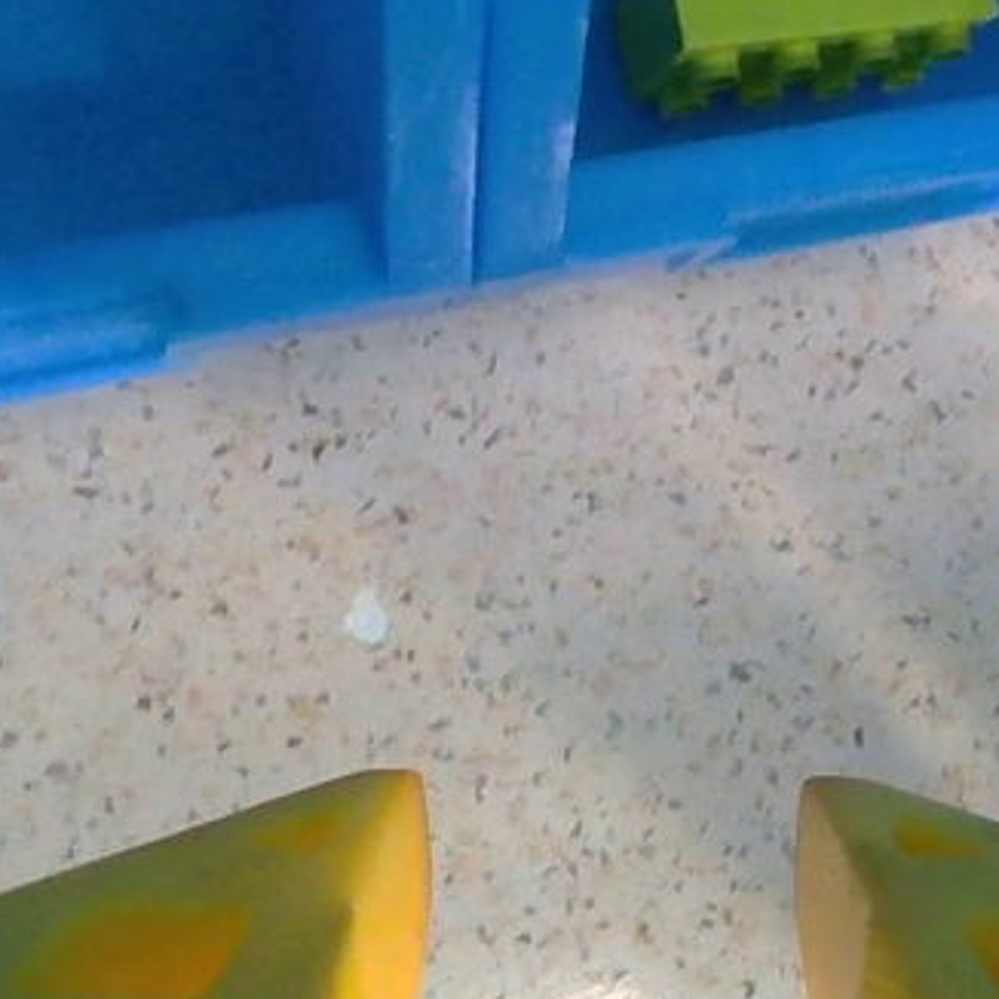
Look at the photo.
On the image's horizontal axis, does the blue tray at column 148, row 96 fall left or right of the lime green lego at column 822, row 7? left
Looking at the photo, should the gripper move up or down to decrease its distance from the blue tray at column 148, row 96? up
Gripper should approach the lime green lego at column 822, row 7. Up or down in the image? up
